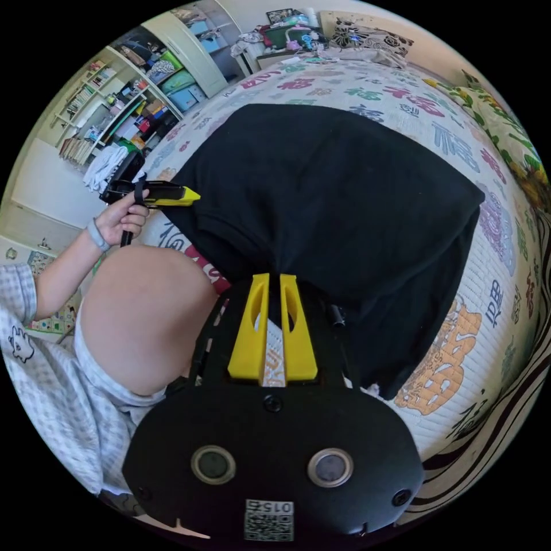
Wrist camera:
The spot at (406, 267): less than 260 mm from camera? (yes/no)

Yes.

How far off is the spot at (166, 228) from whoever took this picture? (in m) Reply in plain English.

Seen from the camera, the spot at (166, 228) lies at a depth of 0.269 m.

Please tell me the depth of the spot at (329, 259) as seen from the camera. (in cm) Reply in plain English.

The camera sees the spot at (329, 259) at a depth of 17.2 cm.

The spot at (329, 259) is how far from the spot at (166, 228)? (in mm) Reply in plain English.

The vector from the spot at (166, 228) to the spot at (329, 259) has a length of 305 mm.

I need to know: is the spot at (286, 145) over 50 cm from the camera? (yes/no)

No.

